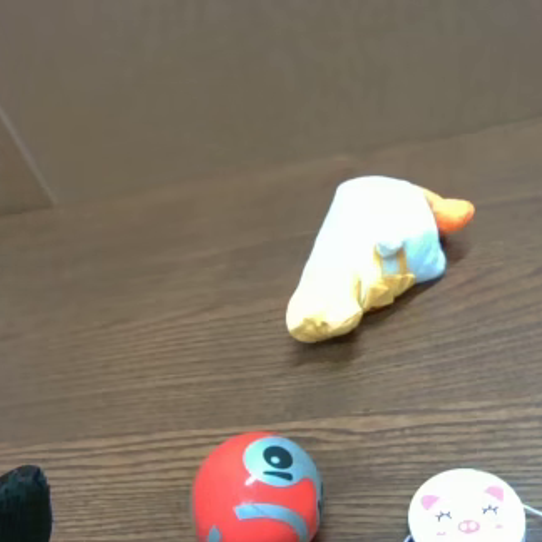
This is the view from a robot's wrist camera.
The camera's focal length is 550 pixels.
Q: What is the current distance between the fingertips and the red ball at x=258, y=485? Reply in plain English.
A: My estimate: 13.4 centimetres.
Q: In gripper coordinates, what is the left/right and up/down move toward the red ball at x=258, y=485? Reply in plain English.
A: You'd move 2.4 centimetres left and 9.2 centimetres down.
